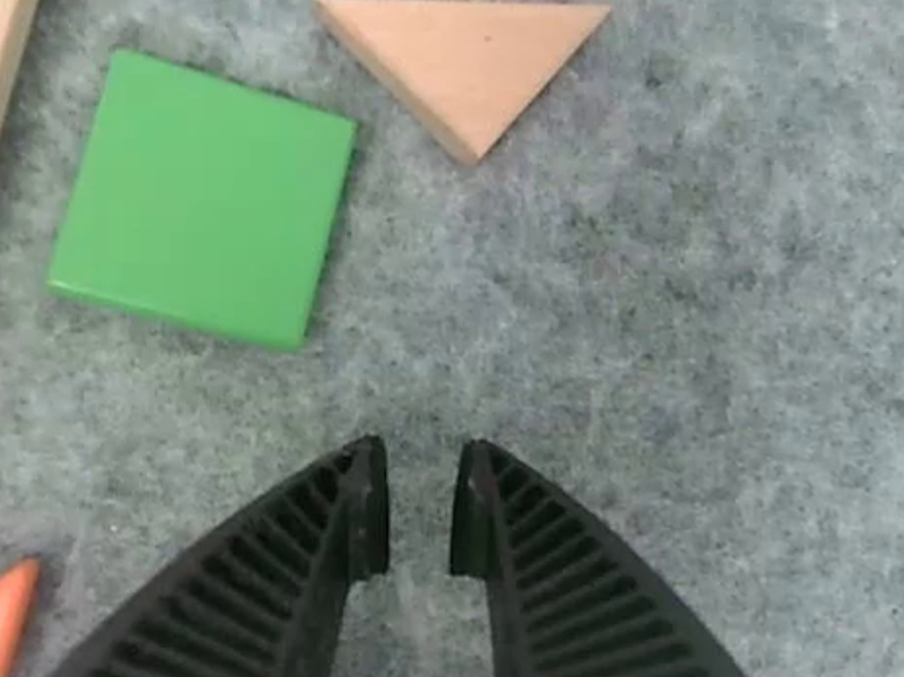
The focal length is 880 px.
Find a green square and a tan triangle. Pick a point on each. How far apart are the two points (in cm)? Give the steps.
Green square: at (208, 187), depth ≈ 12.1 cm
Tan triangle: at (465, 61), depth ≈ 13.3 cm
Difference across the image ≈ 4.1 cm
Depth difference = 13.3 - 12.1 = 1.2 cm
Straight-line distance = √(difference across the image² + depth difference²) = √(4.1² + 1.2²) = 4.3 cm
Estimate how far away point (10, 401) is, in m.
0.121
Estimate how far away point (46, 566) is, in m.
0.121
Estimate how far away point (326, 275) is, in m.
0.132
